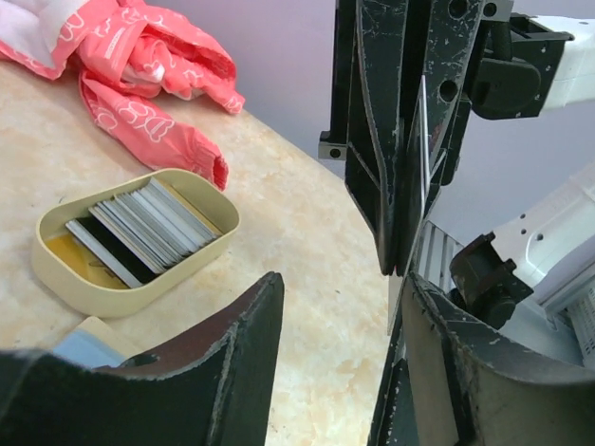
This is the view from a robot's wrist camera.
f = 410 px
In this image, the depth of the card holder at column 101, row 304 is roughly 0.308 meters.
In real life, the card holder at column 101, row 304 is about 0.190 meters long.
